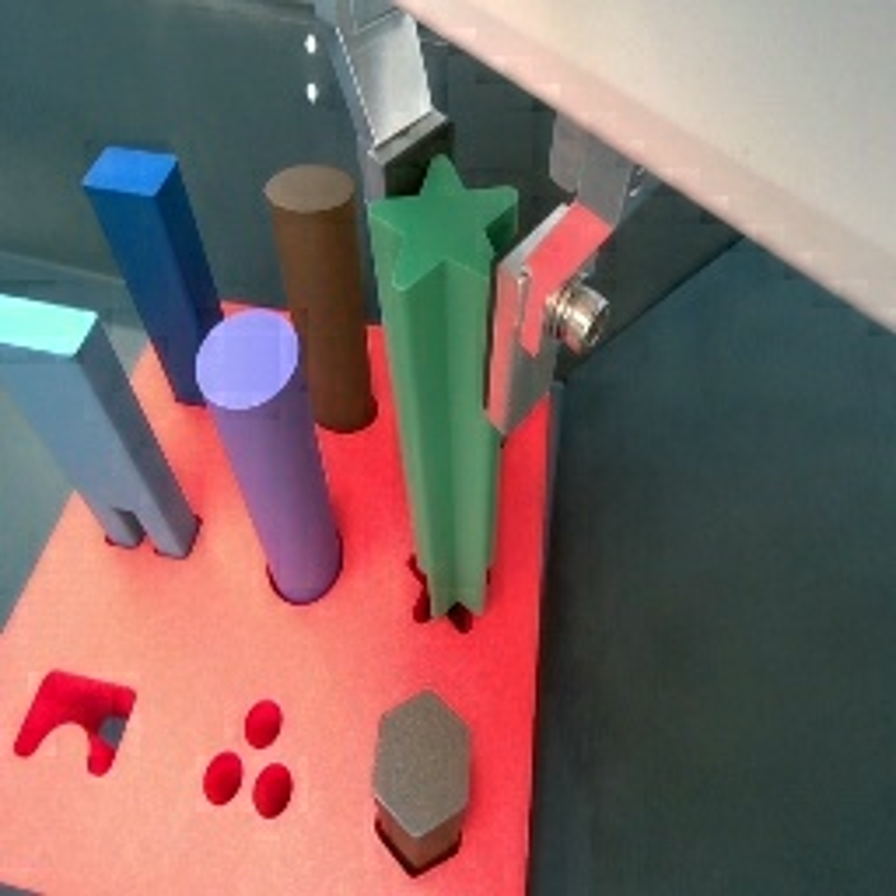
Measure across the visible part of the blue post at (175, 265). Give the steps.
Actual size ≈ 3.5 cm
Edges: (127, 286), (204, 253)
Size in pixels = √((204 - 127)² + (286 - 253)²) = 84 px
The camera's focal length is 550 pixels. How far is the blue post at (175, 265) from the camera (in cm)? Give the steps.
Distance from the camera = focal length · actual size / size in pixels = 550 · 3.5 / 84 = 22.9 cm
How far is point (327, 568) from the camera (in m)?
0.235
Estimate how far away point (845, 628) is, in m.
0.180
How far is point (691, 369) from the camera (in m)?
0.282
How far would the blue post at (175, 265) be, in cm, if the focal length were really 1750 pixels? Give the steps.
Distance from the camera = focal length · actual size / size in pixels = 1750 · 3.5 / 84 = 72.9 cm
